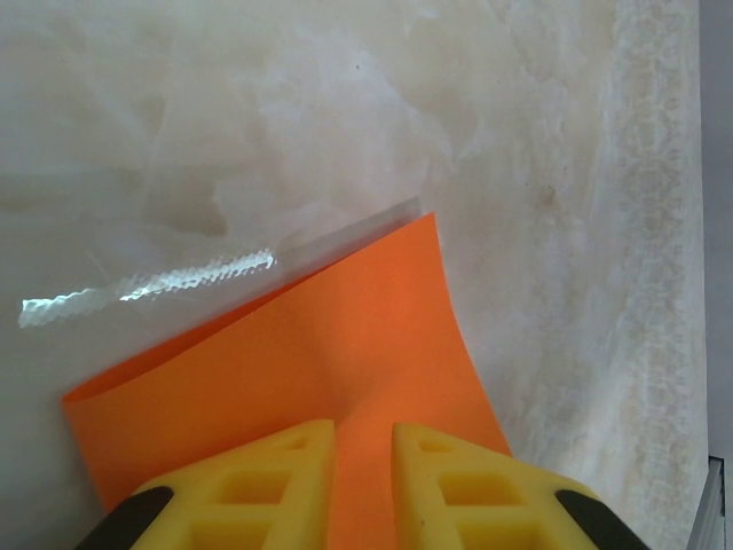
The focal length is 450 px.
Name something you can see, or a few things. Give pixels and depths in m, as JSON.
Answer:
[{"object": "sheet", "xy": [332, 344], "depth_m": 0.100}, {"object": "narrow slit", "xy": [163, 361], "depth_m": 0.076}]

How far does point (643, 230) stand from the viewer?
294 millimetres

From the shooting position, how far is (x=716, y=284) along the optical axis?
51.9 cm

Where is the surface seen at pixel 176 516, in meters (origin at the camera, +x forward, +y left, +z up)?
(0.058, 0.024, -0.031)

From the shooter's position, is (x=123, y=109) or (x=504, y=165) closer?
(x=123, y=109)

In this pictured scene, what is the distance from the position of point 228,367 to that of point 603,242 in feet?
0.716

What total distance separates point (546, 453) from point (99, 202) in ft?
0.624

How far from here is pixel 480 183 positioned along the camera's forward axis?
0.147 metres

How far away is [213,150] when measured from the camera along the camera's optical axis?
81mm

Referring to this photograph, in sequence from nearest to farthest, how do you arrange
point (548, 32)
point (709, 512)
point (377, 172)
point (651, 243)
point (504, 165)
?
1. point (377, 172)
2. point (504, 165)
3. point (548, 32)
4. point (651, 243)
5. point (709, 512)

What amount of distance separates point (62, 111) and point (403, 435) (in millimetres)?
76

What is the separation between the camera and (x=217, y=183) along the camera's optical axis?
0.268 ft

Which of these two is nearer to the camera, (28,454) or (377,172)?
(28,454)

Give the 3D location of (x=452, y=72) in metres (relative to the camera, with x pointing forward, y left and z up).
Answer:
(0.135, -0.028, 0.062)

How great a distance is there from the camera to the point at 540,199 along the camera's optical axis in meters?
0.180

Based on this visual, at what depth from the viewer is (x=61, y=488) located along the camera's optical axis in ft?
0.214

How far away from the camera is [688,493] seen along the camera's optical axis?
430 millimetres

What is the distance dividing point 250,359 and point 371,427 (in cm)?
4.0
